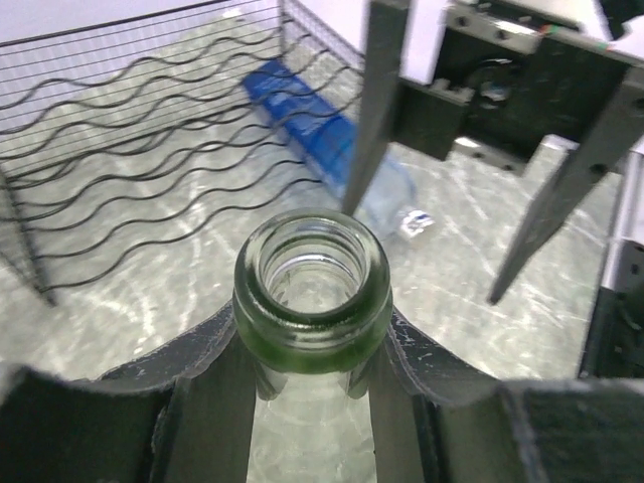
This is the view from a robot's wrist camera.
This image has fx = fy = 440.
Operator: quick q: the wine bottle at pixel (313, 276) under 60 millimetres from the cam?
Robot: nope
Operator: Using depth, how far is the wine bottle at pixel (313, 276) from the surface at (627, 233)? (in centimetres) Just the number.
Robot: 55
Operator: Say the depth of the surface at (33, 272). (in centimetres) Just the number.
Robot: 44
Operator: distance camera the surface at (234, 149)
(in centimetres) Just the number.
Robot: 56
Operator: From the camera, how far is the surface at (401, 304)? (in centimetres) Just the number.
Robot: 44
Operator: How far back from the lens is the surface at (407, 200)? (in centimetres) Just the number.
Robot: 43
